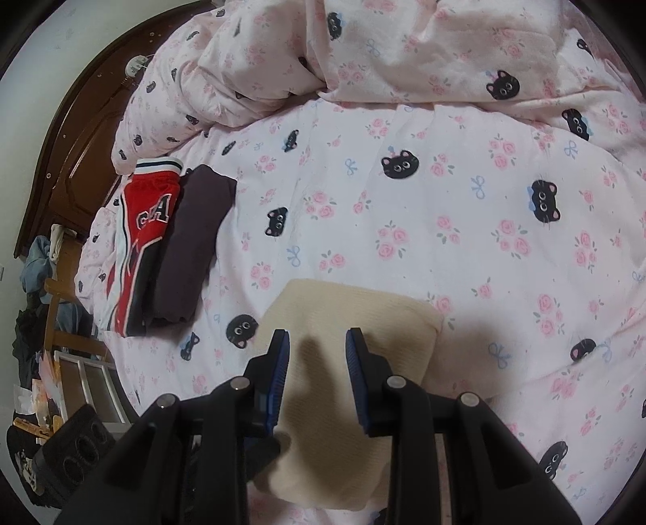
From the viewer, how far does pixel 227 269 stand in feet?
0.783

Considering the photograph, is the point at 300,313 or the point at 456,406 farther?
the point at 300,313

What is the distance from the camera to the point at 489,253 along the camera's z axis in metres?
0.143

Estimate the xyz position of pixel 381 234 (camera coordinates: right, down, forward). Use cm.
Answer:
(4.9, -2.8, 18.4)

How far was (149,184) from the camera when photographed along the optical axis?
24.0 cm

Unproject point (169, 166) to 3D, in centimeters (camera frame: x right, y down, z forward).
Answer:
(-17.5, -12.4, 23.9)

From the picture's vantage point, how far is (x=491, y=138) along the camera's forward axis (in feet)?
0.468

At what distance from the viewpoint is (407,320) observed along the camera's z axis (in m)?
0.135

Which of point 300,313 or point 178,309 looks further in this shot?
point 178,309

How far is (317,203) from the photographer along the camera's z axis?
0.228m

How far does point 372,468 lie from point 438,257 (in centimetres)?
14.3

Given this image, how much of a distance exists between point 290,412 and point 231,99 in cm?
41.7

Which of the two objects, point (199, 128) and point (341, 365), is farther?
point (199, 128)

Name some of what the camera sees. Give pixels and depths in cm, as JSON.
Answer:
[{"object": "dark folded garment", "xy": [190, 246], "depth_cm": 24.7}, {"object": "bed", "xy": [464, 226], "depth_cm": 15.4}, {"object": "cream ribbed garment", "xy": [321, 363], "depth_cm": 14.0}, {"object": "folded red jersey", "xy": [137, 242], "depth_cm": 21.6}]

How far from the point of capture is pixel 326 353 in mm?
142

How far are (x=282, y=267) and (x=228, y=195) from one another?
0.150m

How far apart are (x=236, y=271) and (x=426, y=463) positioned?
0.232 m

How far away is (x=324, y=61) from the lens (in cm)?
19.9
